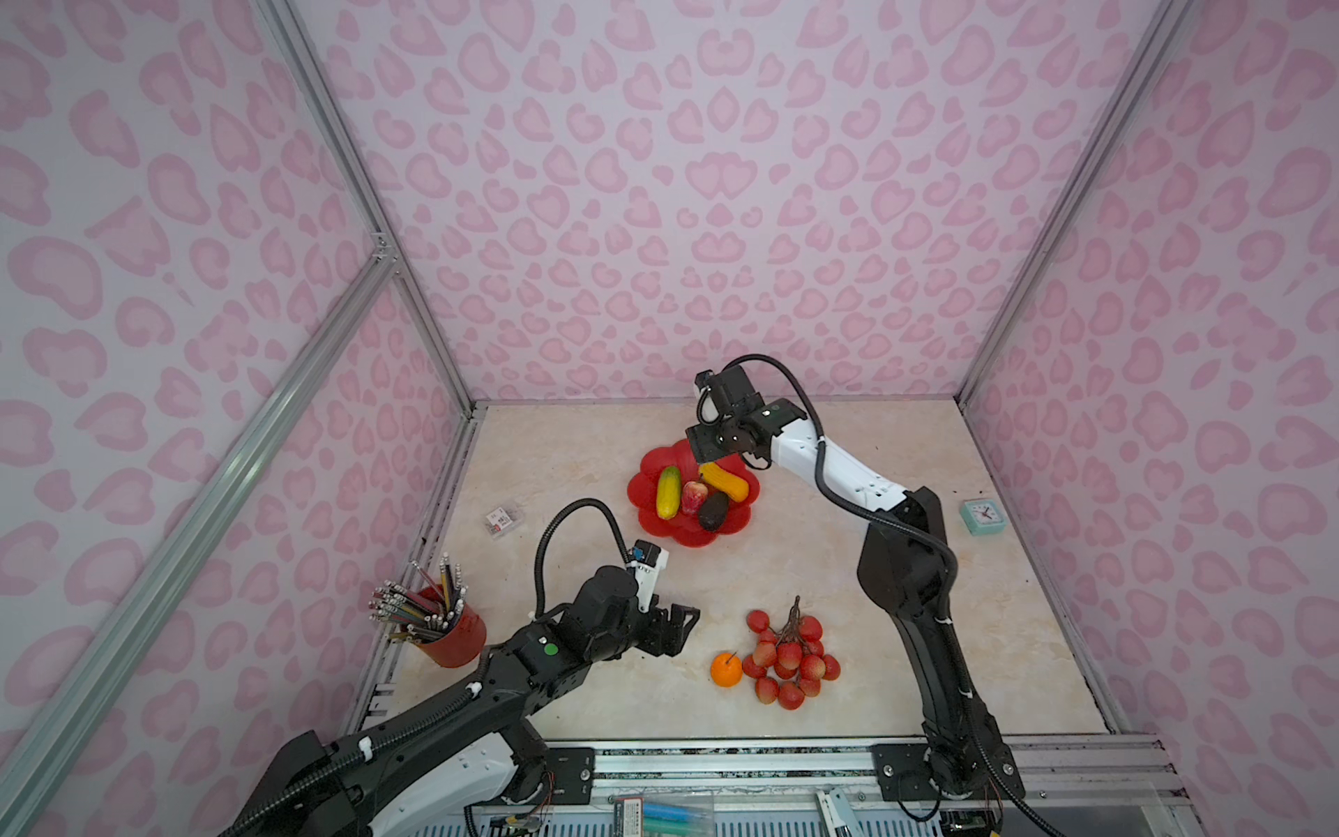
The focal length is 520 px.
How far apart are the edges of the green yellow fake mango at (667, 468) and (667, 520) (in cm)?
10.6
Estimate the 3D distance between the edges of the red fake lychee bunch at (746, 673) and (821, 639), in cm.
13.2
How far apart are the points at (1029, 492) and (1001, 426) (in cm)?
16.3
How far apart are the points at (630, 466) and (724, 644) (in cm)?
41.6
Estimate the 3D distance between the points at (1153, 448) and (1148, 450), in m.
0.007
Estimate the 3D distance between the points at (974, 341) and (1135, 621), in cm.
61.2
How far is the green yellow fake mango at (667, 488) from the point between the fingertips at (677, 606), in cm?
26.9
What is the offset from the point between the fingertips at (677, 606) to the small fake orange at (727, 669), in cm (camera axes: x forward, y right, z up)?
0.3, 7.7, -10.0
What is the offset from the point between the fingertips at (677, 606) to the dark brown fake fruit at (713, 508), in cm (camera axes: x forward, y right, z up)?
18.5, 6.5, 12.8
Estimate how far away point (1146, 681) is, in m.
0.80
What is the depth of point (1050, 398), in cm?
100.0
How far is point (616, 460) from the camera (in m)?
1.12
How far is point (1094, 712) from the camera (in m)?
0.81
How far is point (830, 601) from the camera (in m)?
0.93
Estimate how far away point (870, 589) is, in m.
0.64
